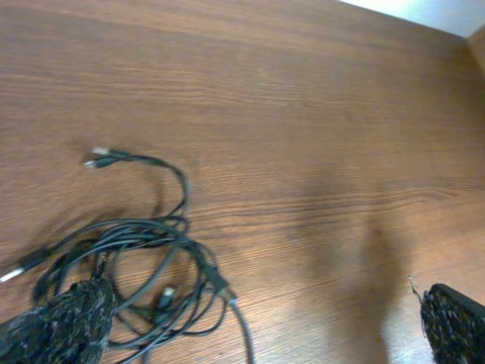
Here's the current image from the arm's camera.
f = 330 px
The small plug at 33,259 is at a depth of 25.3 centimetres.
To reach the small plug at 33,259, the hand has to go left.
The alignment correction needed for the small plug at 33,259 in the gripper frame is 18.8 centimetres left and 9.3 centimetres down.
